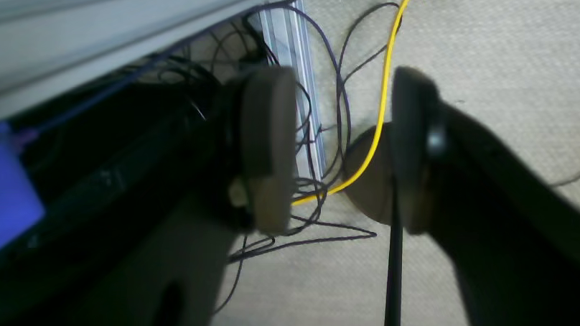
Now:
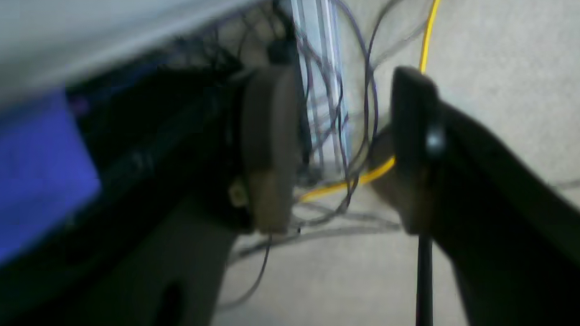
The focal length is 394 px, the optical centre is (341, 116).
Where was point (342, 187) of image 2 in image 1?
[315, 197]
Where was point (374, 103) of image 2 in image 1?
[346, 115]
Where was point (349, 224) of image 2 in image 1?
[326, 232]
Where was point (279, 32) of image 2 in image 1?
[251, 48]
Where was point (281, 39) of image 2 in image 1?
[253, 54]
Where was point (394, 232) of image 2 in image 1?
[371, 239]
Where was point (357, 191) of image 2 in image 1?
[328, 201]
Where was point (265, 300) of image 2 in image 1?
[248, 310]
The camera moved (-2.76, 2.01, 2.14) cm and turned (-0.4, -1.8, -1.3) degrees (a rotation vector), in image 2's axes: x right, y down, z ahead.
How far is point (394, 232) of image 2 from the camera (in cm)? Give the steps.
Match in image 1: (371, 239)
Lens distortion: small
With the camera's turn undone = (371, 239) rotated by (0.4, 1.8, 1.3) degrees = (381, 237)
Disparity in x = 381 - 394 = -13 px
Pixels from centre = 381 - 341 = 40 px
Depth = (focal length · move right - pixels from centre · move ahead) / disparity = (394 · (-2.76) - 40 · 2.14) / (-13) = (-1087.44 - 85.6) / (-13) = -1173.04 / (-13) = 90.2 cm
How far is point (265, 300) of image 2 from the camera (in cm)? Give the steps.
Match in image 1: (248, 310)
Lens distortion: small
With the camera's turn undone = (248, 310) rotated by (0.4, 1.8, 1.3) degrees = (257, 303)
Disparity in x = 257 - 265 = -8 px, too small to triangulate
Depth ≈ 107.3 cm
